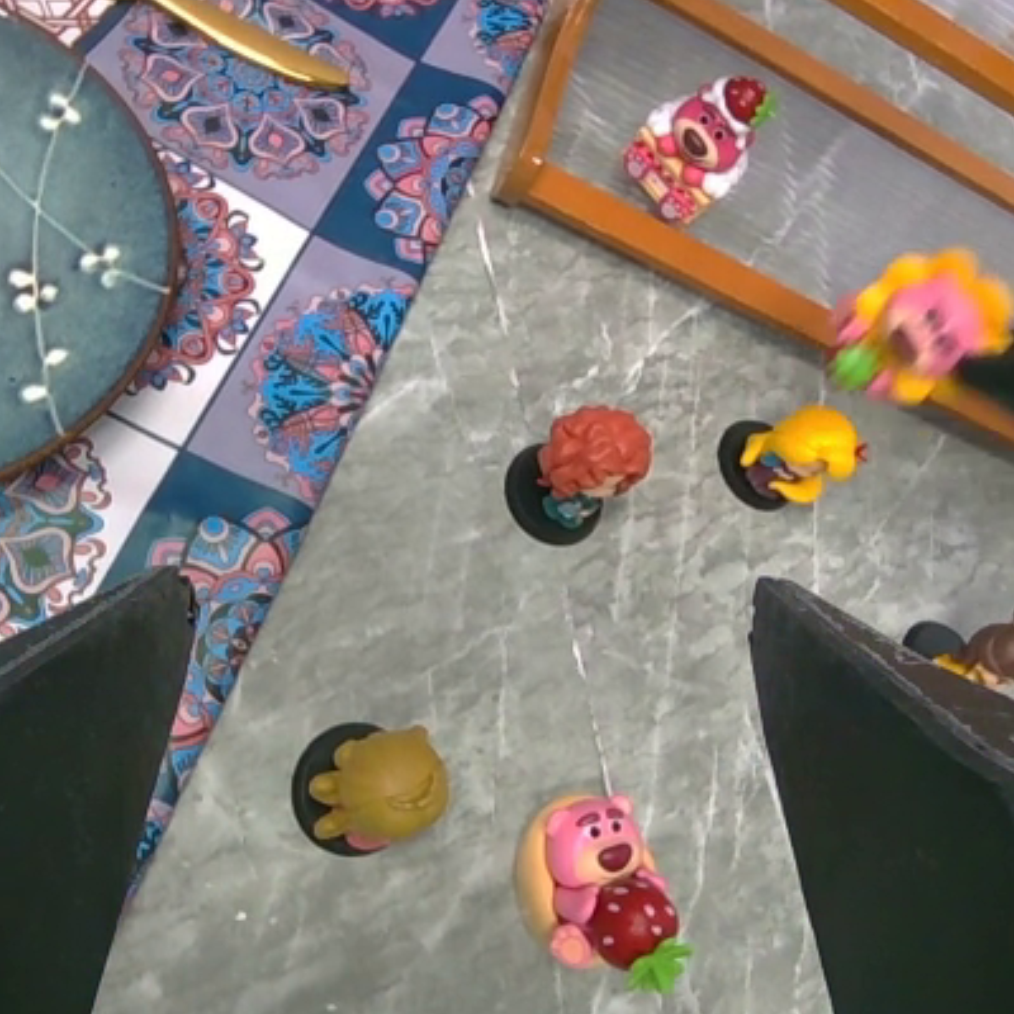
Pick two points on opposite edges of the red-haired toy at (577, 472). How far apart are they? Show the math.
True size ≈ 3.5 cm
Opposite edges: (546, 441), (605, 500)
Size in the image = √((605 - 546)² + (500 - 441)²) = 83 px
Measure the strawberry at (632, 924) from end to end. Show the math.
True size ≈ 3.6 cm
Opposite edges: (602, 891), (678, 973)
Size in the image = √((678 - 602)² + (973 - 891)²) = 112 px
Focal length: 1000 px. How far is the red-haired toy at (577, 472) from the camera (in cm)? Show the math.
Depth = focal length × true size / size in the image = 1000 × 3.5 / 83 = 42.2 cm
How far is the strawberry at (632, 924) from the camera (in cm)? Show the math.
Depth = focal length × true size / size in the image = 1000 × 3.6 / 112 = 32.1 cm
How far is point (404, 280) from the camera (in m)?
0.434
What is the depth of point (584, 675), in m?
0.416
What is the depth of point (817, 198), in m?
0.568
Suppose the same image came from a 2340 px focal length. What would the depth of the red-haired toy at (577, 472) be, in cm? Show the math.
Depth = focal length × true size / size in the image = 2340 × 3.5 / 83 = 98.7 cm
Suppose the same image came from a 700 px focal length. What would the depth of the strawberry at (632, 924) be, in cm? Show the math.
Depth = focal length × true size / size in the image = 700 × 3.6 / 112 = 22.5 cm
